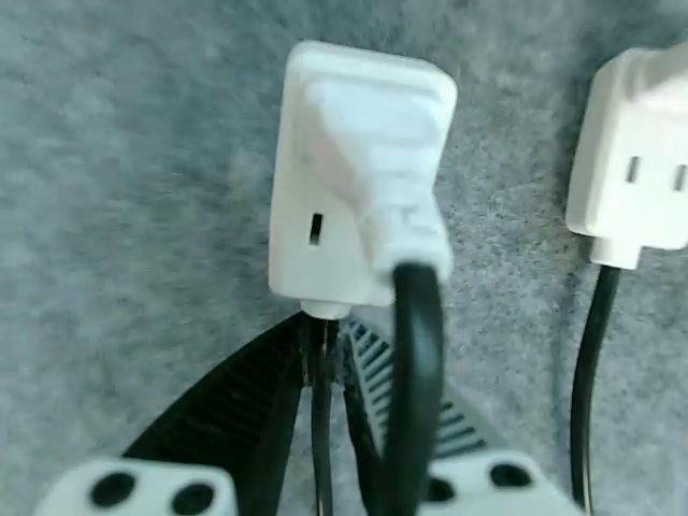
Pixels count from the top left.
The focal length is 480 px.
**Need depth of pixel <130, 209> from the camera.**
From where the picture was taken, pixel <130, 209> is about 16.8cm away.

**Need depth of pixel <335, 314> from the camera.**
From where the picture was taken, pixel <335, 314> is about 11.7cm away.

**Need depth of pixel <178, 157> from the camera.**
From where the picture was taken, pixel <178, 157> is about 16.2cm away.

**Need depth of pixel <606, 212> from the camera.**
From where the picture was taken, pixel <606, 212> is about 13.7cm away.

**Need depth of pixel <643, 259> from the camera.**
From where the picture was taken, pixel <643, 259> is about 14.5cm away.

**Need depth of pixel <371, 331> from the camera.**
From where the picture was taken, pixel <371, 331> is about 12.3cm away.

